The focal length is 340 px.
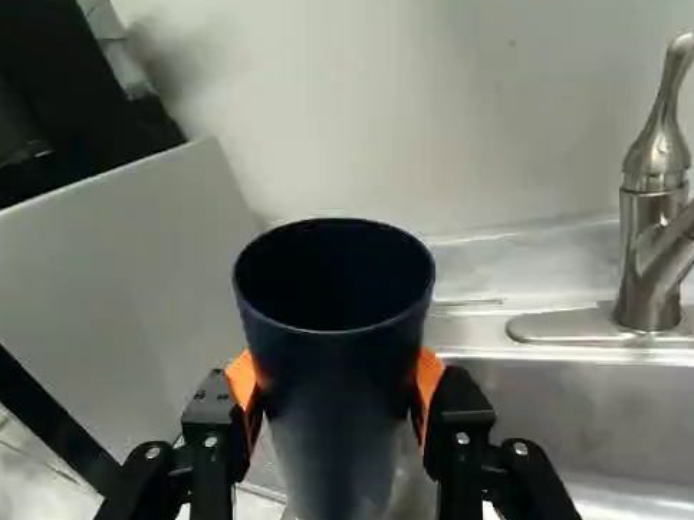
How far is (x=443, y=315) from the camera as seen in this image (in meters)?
0.491

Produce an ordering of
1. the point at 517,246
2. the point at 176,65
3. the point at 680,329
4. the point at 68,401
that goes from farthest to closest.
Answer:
1. the point at 176,65
2. the point at 517,246
3. the point at 680,329
4. the point at 68,401

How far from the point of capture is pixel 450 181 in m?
0.481

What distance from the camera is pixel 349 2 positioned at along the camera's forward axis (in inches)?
16.78

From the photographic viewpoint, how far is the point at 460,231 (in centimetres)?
50.2

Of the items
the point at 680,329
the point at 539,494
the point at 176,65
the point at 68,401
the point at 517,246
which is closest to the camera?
the point at 539,494

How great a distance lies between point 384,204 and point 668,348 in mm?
367

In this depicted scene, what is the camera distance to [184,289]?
0.425 metres

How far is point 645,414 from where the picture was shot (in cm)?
35.1

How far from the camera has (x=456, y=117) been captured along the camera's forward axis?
0.442m

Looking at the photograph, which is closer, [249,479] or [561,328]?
[249,479]

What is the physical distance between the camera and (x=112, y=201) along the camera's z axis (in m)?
0.358

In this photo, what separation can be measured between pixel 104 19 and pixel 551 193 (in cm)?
59.4

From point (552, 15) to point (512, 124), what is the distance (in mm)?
104

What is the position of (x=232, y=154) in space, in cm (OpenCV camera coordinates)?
(-19.5, -17.7, 58.7)

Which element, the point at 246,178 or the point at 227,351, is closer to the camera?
the point at 227,351

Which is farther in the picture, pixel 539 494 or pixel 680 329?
pixel 680 329

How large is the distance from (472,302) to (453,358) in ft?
0.376

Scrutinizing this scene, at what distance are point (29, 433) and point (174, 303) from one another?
181 millimetres

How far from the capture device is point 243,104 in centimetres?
53.7

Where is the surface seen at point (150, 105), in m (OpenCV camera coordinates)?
(-0.264, -0.205, 0.463)

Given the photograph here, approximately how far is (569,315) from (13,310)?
0.561 metres

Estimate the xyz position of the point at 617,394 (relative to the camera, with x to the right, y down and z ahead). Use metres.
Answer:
(0.283, 0.142, 0.356)
